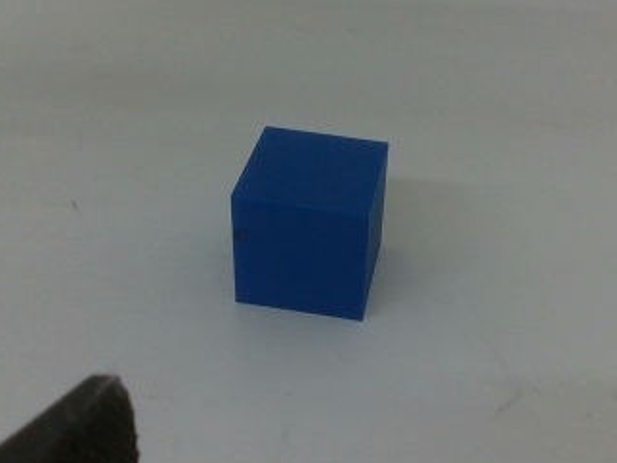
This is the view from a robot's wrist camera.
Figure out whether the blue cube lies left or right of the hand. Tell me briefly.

The blue cube lies to the gripper's left.

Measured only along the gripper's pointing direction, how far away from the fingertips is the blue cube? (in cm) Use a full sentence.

The forward distance from the fingertips along the tool axis to the blue cube is 18.0cm.

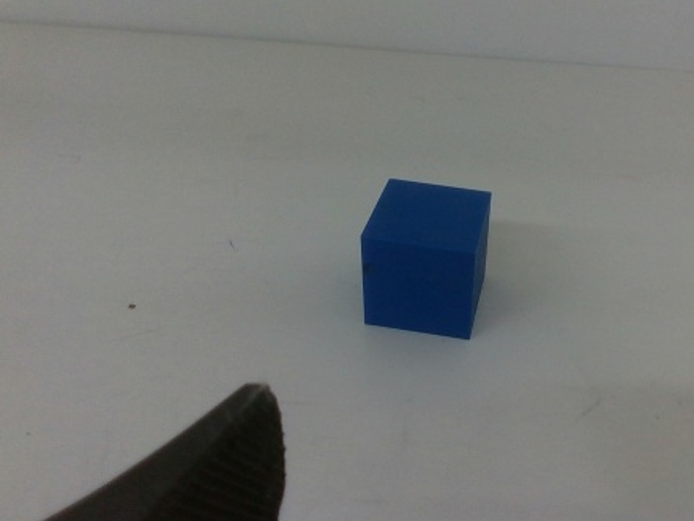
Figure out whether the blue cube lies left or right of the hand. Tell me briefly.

The blue cube lies to the gripper's left.

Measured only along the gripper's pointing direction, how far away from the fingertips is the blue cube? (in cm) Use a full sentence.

The forward distance from the fingertips along the tool axis to the blue cube is 17.9cm.

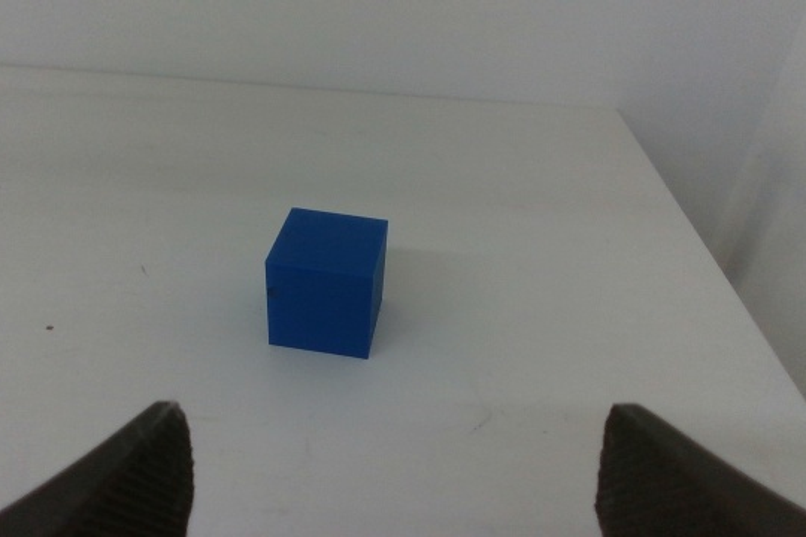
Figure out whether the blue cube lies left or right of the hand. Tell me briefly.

The blue cube lies to the gripper's left.

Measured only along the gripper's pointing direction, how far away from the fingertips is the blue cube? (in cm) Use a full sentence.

The forward distance from the fingertips along the tool axis to the blue cube is 17.9cm.

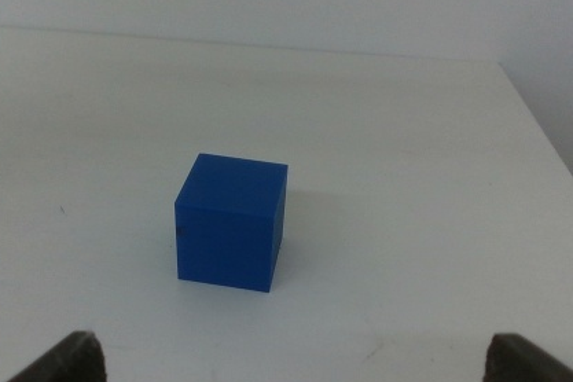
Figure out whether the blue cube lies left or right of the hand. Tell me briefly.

The blue cube lies to the gripper's left.

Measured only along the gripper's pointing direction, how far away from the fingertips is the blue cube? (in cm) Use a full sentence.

The forward distance from the fingertips along the tool axis to the blue cube is 18.0cm.

